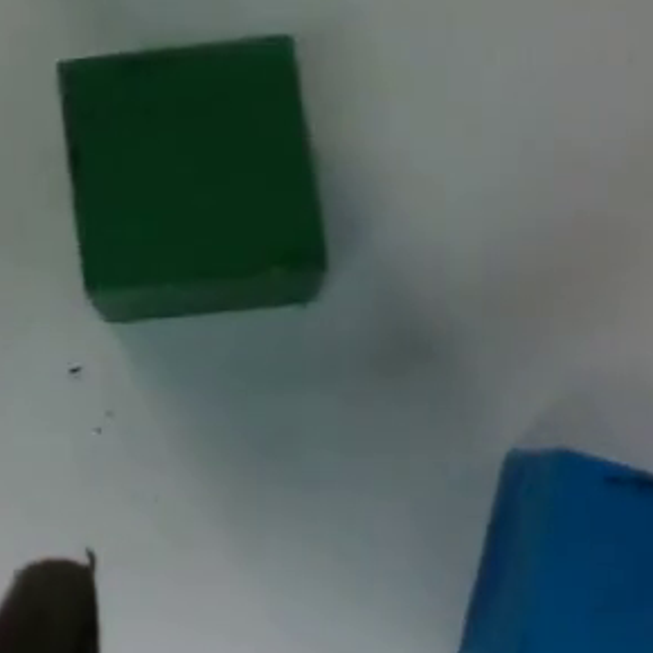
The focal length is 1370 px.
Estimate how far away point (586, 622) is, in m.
0.256
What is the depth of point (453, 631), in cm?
30.4
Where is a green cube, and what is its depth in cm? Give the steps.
Location: (188, 176)
Edges: (74, 194), (313, 166)
Apparent span = sqrt((313 - 74)^2 + (194 - 166)^2) = 241 px
True span: about 4.9 cm
Depth = focal length * true span / apparent span = 1370 * 4.9 / 241 = 27.9 cm
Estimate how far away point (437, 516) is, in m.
0.308
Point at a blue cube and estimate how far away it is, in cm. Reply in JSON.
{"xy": [636, 611], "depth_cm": 25.6}
